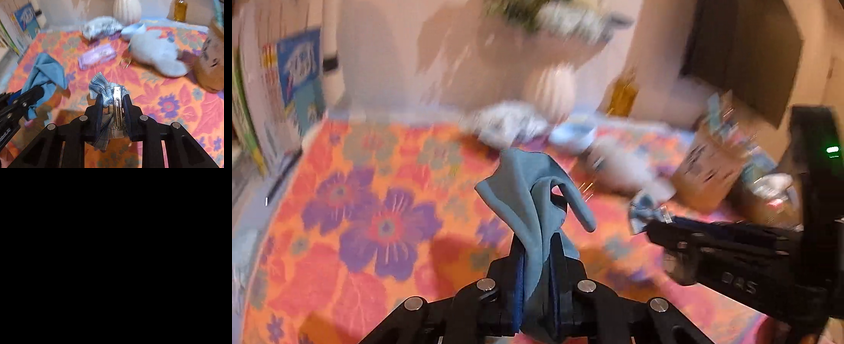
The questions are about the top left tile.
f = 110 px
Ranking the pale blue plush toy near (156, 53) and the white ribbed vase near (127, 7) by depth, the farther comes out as the white ribbed vase.
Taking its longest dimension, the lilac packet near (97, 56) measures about 9 cm.
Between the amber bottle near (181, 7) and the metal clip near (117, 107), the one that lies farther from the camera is the amber bottle.
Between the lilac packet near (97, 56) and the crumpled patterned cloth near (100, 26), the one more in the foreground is the lilac packet.
